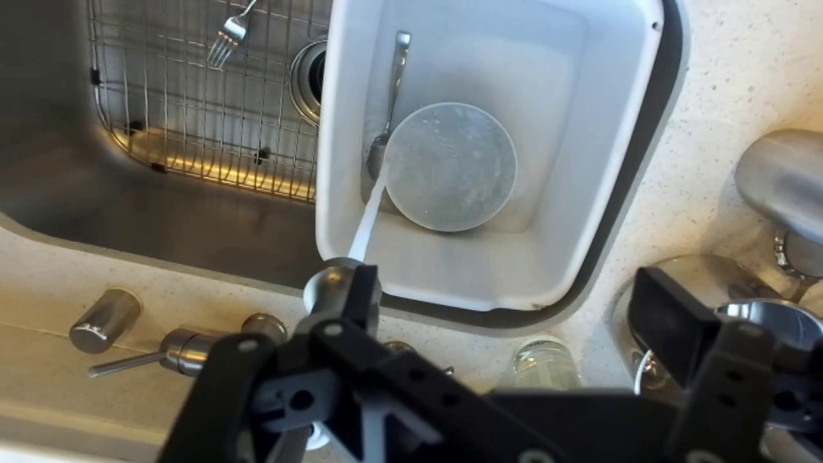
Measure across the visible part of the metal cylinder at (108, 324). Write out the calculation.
Real size ≈ 4.6 cm
Opposite edges: (90, 307), (120, 335)
Apparent size = √((120 − 90)² + (335 − 307)²) = 41 px
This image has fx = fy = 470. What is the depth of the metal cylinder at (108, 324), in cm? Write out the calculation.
Distance from the camera = focal length × real size ÷ apparent size = 470 × 4.6 ÷ 41 = 52.7 cm
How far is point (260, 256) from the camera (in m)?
0.592
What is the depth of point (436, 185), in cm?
63.4
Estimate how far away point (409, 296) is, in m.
0.554
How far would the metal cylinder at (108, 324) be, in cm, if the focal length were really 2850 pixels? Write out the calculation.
Distance from the camera = focal length × real size ÷ apparent size = 2850 × 4.6 ÷ 41 = 319.8 cm
